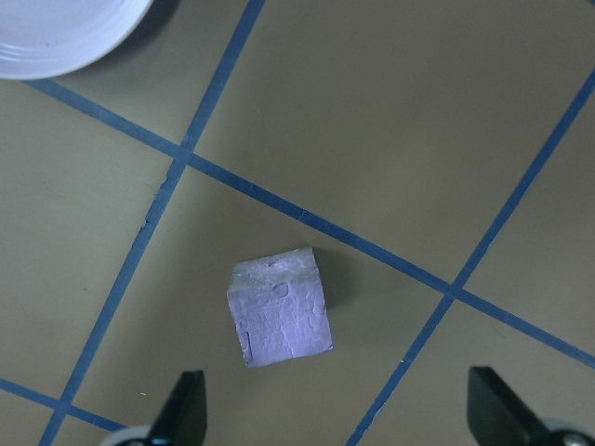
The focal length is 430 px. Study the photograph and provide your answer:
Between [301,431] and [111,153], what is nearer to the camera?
[111,153]

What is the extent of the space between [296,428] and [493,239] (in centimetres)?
23.5

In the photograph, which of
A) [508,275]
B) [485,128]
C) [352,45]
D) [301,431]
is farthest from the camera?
[301,431]

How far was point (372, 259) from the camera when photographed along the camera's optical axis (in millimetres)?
344

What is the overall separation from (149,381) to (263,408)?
0.326ft

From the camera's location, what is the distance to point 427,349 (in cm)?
36.8

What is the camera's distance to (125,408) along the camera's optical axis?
0.363 meters

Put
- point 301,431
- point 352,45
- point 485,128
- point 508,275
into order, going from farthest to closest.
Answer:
point 301,431 > point 508,275 > point 485,128 > point 352,45

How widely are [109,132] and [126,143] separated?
0.014 m

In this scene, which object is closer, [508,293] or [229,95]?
[229,95]

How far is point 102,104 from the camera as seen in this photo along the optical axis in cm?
30.1

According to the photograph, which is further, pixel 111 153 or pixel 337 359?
pixel 337 359

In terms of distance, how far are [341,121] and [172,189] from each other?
13.5 centimetres

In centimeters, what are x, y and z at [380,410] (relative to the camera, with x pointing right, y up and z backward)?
(6.9, -16.9, -38.1)

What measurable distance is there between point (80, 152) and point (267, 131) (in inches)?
5.31

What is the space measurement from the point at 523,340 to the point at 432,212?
147mm

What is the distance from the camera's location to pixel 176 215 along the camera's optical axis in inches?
12.77

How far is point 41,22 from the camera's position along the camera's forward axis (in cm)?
28.3

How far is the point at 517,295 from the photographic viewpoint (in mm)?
361

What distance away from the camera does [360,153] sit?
1.055 ft

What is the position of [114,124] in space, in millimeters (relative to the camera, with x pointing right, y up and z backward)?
(-133, 68, -305)

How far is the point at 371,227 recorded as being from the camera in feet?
1.106

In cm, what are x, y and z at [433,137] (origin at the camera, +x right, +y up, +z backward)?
(9.8, 6.2, -32.2)
